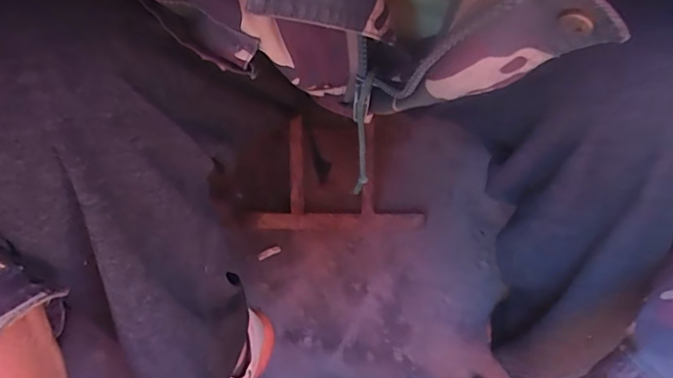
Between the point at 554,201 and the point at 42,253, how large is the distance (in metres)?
0.31

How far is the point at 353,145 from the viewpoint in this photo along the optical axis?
34.20 inches

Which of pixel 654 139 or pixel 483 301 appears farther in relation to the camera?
pixel 483 301

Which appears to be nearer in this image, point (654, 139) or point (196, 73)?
point (654, 139)

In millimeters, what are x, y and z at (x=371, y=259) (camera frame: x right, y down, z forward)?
(55, 110, 758)

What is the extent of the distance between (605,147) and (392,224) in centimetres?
53.4

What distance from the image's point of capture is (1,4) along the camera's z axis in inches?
8.56

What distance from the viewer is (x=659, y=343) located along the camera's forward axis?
25.0 centimetres

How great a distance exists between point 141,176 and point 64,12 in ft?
0.28

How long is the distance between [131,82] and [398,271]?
0.58m

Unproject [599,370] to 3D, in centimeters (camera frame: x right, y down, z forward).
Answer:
(15.2, 10.4, 27.8)

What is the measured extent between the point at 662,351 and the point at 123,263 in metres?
0.29

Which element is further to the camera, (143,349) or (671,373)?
(143,349)

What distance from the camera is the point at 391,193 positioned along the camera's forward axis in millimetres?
817

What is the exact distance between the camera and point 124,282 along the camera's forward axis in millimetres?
272

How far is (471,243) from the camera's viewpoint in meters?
0.79

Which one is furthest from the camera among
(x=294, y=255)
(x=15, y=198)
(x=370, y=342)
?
(x=294, y=255)

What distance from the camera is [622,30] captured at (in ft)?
0.60

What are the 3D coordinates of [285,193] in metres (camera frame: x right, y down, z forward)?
(-0.094, 0.009, 0.889)

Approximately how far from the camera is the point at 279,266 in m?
0.75

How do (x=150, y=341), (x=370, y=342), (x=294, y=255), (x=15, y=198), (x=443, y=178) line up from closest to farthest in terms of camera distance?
(x=15, y=198), (x=150, y=341), (x=370, y=342), (x=294, y=255), (x=443, y=178)

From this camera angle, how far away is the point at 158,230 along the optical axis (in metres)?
0.30

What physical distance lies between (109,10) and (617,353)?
0.33 metres
